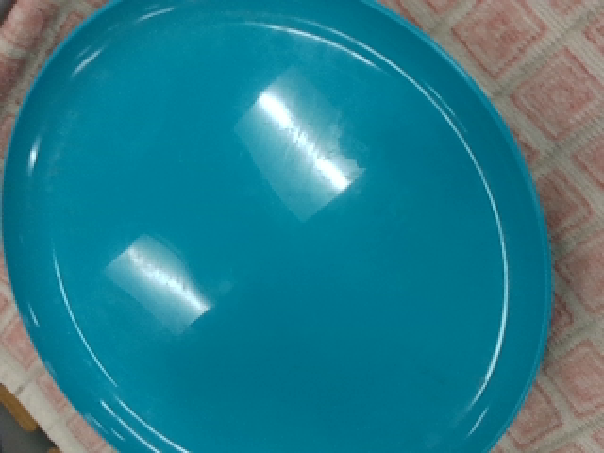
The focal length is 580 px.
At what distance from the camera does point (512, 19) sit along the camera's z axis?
14.4 centimetres

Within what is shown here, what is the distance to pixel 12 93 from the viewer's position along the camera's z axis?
18.8 cm

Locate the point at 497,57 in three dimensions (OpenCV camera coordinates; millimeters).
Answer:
(47, -43, 148)

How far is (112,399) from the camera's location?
0.212 meters

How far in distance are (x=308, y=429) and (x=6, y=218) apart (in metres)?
0.125

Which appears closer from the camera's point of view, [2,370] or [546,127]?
[546,127]

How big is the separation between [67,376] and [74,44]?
4.60 inches

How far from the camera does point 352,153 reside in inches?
6.34

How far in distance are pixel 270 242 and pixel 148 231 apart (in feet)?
0.142

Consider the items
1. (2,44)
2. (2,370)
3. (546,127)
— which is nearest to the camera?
(546,127)

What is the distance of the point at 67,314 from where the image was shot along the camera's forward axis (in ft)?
0.685

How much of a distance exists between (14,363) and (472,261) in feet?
0.602

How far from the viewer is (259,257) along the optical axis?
17.9 centimetres

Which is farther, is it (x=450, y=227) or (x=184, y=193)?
(x=184, y=193)

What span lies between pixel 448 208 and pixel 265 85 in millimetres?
62

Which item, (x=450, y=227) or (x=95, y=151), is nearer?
(x=450, y=227)

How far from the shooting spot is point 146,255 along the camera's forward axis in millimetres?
193

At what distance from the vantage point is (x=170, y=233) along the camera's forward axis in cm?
18.7

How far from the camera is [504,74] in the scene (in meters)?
0.149

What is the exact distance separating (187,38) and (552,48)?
9.9 centimetres

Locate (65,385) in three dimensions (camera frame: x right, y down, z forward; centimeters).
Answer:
(-9.0, 5.8, 21.2)

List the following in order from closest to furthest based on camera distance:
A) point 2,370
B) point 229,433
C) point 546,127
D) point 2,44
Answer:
point 546,127 → point 2,44 → point 229,433 → point 2,370

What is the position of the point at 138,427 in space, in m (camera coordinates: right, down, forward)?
(-0.063, 0.074, 0.212)
